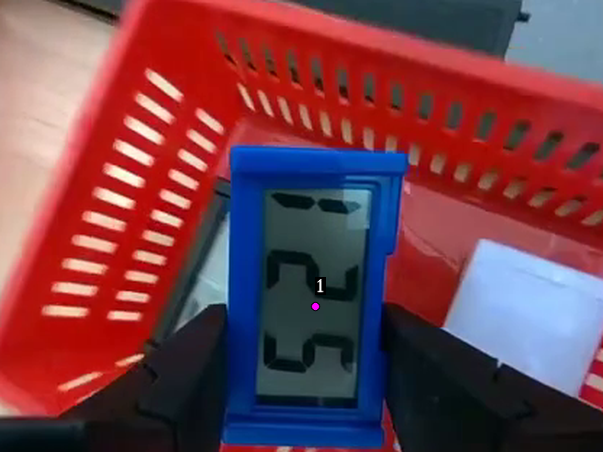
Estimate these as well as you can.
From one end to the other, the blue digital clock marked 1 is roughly 5.8cm.
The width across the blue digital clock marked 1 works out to 3.0cm.
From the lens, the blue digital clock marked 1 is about 9.3cm away.
